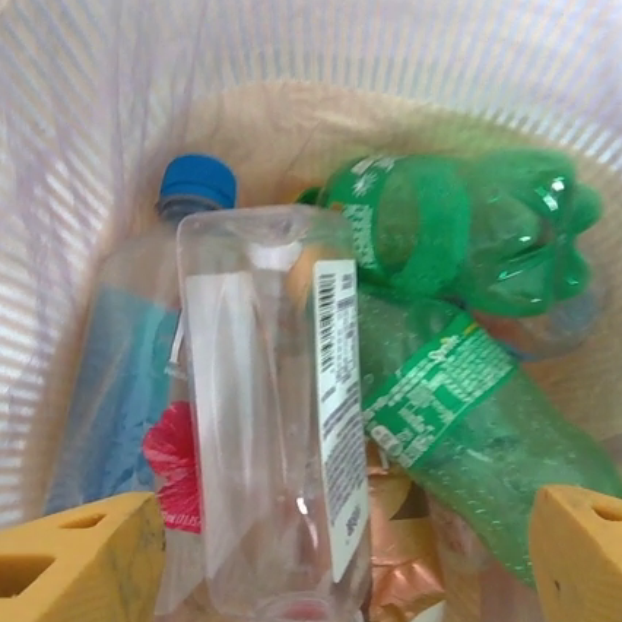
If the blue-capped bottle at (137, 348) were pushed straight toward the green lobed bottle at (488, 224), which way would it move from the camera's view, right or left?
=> right
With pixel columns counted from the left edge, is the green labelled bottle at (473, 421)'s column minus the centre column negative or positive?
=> positive
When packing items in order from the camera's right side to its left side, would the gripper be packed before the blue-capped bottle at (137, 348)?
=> yes
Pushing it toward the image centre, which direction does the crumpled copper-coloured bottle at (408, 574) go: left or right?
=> left
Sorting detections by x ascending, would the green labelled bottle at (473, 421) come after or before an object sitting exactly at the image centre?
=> after
